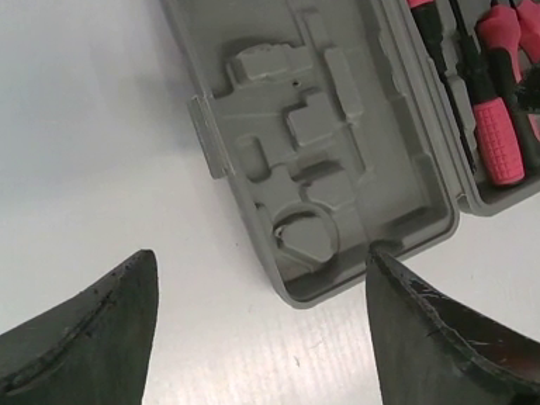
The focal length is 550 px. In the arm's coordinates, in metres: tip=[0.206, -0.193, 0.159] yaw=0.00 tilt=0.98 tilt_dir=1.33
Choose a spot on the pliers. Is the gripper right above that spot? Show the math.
Pliers: pixel (512, 26)
Going straight down, the gripper lands at: (167, 251)
Gap right in the image ≈ 0.208 m
Gap up in the image ≈ 0.137 m
Image right, in the arm's axes = (cos(yaw), sin(yaw)) = (cos(0.00), sin(0.00)) = (1.000, 0.000)
Image up, in the arm's axes = (-sin(yaw), cos(yaw)) = (0.000, 1.000)
Move = gap right * image right + gap up * image up = 0.208 * (1.000, 0.000) + 0.137 * (0.000, 1.000) = (0.208, 0.137) m
New position = tip + move = (0.206, -0.193) + (0.208, 0.137) = (0.414, -0.056) m
Length of the move = sqrt(0.208^2 + 0.137^2) = 0.249 m
Lined up (within 0.02 m)? 0.249 >= 0.02, so no
